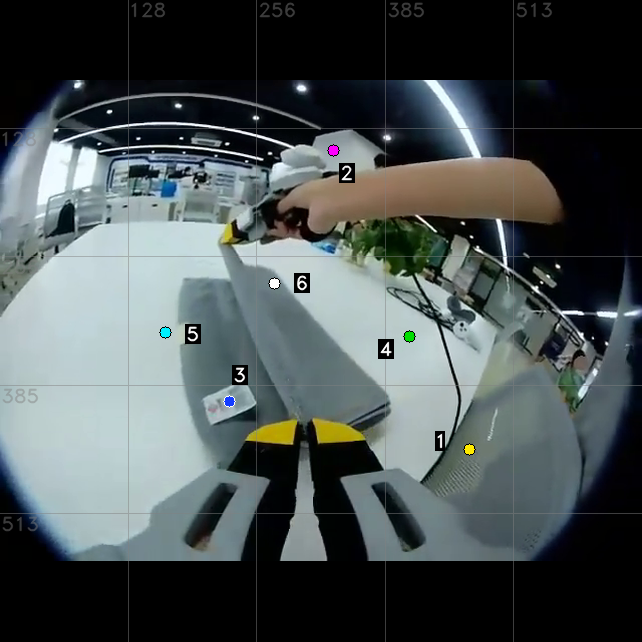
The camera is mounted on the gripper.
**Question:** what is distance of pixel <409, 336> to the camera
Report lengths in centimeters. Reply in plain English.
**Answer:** About 46.6 centimetres from the camera.

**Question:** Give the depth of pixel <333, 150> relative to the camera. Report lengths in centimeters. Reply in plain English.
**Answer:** That's 285.6 centimetres.

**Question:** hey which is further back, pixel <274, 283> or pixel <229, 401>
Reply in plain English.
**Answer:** My answer is pixel <274, 283>.

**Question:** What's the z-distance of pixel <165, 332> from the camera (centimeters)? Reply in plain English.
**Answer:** Roughly 22.3 centimetres.

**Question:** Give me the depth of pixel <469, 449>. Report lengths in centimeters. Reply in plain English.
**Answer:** It's about 20.1 centimetres away.

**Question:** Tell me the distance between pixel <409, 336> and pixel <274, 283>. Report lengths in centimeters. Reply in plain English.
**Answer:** They're about 33.4 centimetres apart.

